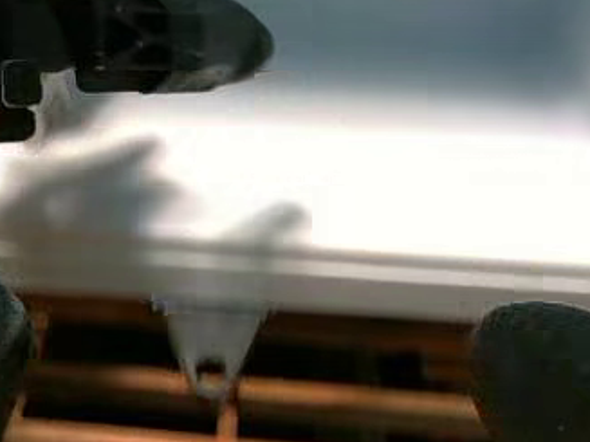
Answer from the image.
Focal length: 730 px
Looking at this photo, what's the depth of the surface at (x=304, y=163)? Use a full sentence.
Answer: The surface at (x=304, y=163) sits 31.9 cm from the camera.
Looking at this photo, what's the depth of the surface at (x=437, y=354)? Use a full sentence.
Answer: The surface at (x=437, y=354) sits 30.9 cm from the camera.
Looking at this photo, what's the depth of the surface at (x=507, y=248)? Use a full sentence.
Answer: The surface at (x=507, y=248) sits 28.8 cm from the camera.
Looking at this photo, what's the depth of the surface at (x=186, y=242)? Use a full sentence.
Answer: The surface at (x=186, y=242) sits 27.7 cm from the camera.
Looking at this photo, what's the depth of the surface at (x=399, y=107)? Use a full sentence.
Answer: The surface at (x=399, y=107) sits 35.8 cm from the camera.
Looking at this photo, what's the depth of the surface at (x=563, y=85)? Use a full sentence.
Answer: The surface at (x=563, y=85) sits 37.5 cm from the camera.
